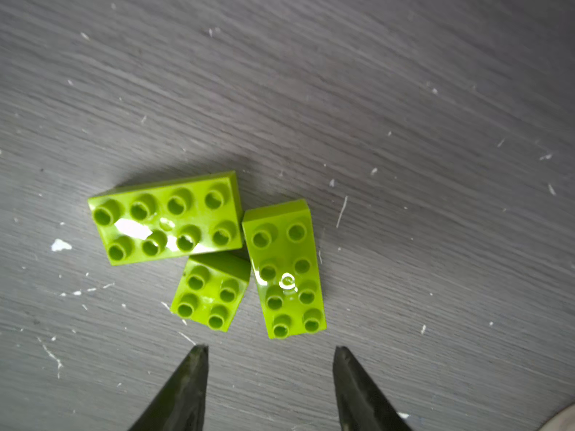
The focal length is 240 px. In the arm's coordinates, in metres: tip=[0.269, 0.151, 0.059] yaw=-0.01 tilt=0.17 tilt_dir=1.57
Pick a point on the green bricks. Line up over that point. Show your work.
Green bricks: at (168, 221)
Where the gripper would land: (292, 308)
Offset right in the image ≈ -0.055 m
Offset up in the image ≈ 0.043 m
Image right, in the arm's axes = (cos(yaw), sin(yaw)) = (cos(-0.01), sin(-0.01)) = (1.000, -0.010)
Image up, in the arm's axes = (-sin(yaw), cos(yaw)) = (0.010, 1.000)
Move = offset right × image right + offset up × image up = -0.055 × (1.000, -0.010) + 0.043 × (0.010, 1.000) = (-0.055, 0.044) m
Goal = tip + move = (0.269, 0.151) + (-0.055, 0.044) = (0.214, 0.195) m
Length of the move = √((-0.055)² + 0.044²) = 0.070 m
Lined up already (within 0.02 m)? 0.070 ≥ 0.02, so no
